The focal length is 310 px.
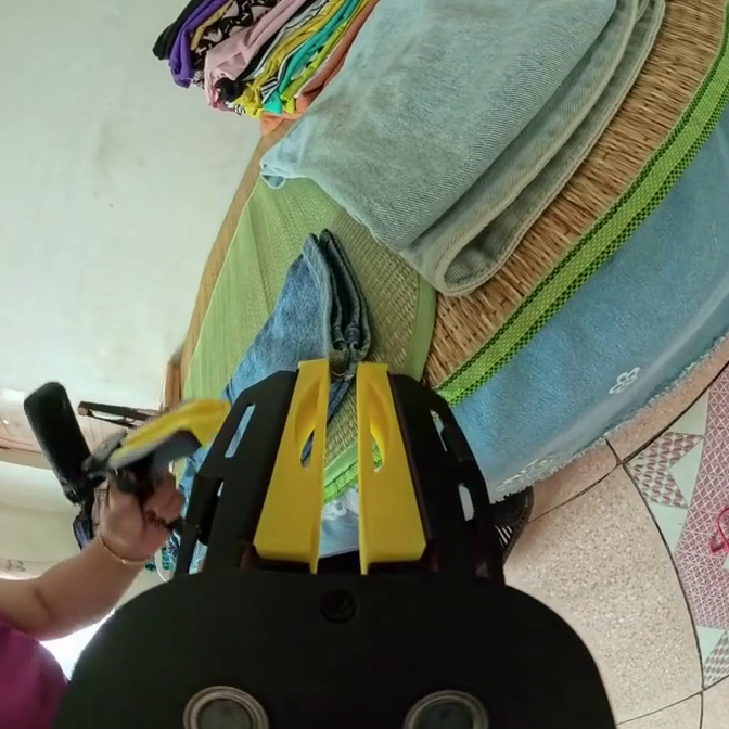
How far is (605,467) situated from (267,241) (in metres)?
0.885

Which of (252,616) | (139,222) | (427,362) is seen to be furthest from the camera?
(139,222)

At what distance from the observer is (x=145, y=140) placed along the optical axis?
2.313 feet

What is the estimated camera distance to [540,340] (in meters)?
0.148

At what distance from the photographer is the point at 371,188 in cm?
17.0

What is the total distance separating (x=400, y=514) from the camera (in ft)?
0.220

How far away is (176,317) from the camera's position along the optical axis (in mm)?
1308

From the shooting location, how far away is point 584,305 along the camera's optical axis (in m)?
0.133

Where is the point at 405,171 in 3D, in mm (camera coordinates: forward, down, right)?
(159, -112, 25)

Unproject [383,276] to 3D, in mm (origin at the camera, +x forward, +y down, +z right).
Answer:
(248, -73, 16)

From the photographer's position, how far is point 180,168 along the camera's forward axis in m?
0.840

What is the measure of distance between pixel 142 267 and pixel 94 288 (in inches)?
10.75

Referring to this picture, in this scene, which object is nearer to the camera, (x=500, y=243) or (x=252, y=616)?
(x=252, y=616)

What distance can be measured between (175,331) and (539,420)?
1608 mm

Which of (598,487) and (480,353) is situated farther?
(598,487)

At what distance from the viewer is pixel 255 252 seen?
1.870ft

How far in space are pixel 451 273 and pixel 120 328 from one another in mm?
1650

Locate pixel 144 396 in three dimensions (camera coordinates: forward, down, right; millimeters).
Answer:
(1622, 198, -1389)

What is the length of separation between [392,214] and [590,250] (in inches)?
4.14

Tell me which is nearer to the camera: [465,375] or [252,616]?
[252,616]

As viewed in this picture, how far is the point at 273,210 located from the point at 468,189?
0.493 meters

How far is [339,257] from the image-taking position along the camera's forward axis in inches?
11.43

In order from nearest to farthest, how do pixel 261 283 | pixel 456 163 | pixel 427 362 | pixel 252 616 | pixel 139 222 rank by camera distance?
pixel 252 616 → pixel 456 163 → pixel 427 362 → pixel 261 283 → pixel 139 222
